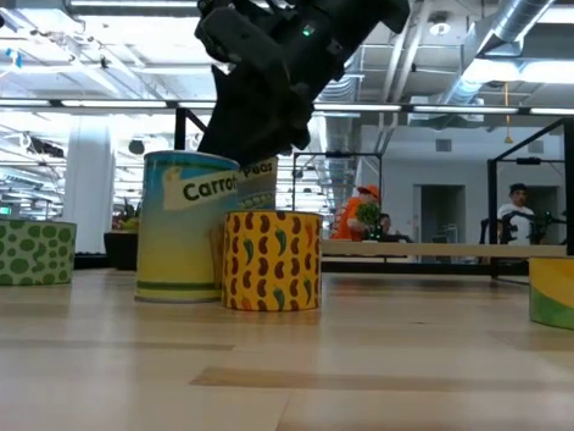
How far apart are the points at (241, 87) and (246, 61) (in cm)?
4.2
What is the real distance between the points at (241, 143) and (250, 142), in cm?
0.8
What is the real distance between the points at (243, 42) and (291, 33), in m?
0.081
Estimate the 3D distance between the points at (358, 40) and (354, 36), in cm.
1.0
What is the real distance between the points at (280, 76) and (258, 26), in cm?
3.1
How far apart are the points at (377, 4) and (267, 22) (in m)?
0.088
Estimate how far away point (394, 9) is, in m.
0.323
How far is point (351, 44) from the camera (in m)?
0.321
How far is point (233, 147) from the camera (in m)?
0.293
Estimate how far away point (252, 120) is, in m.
0.286
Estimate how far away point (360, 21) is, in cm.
31.4
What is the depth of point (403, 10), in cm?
31.8
